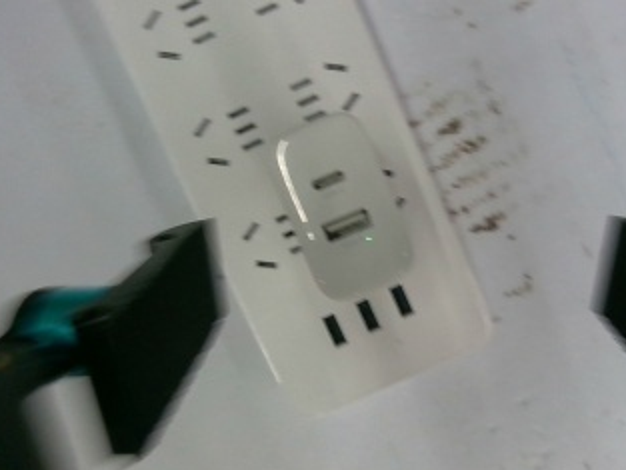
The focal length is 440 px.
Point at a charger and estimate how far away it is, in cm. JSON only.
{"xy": [347, 205], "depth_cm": 16.3}
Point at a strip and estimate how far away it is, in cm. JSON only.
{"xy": [273, 181], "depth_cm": 16.2}
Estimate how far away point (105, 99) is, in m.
0.185
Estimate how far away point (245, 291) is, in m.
0.165
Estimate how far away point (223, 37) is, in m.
0.157
